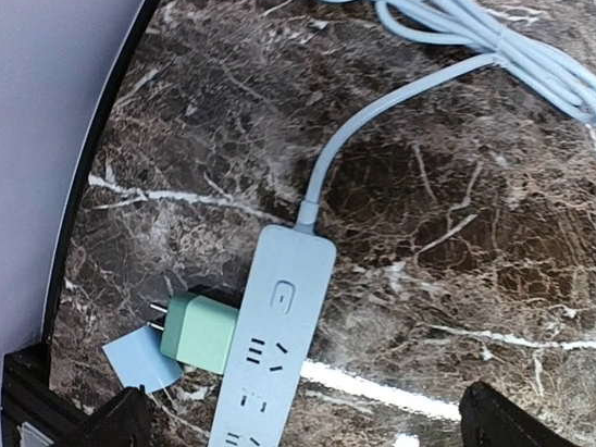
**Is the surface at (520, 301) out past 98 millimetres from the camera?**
yes

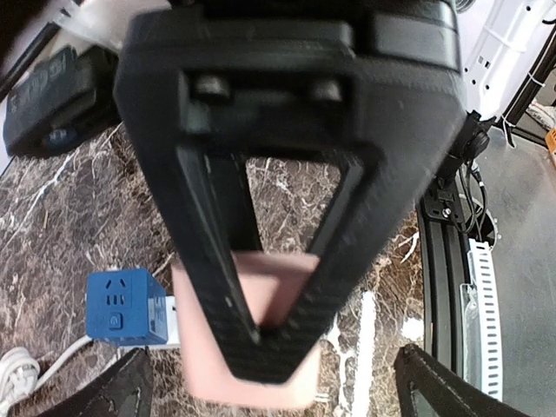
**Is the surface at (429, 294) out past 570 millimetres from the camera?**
no

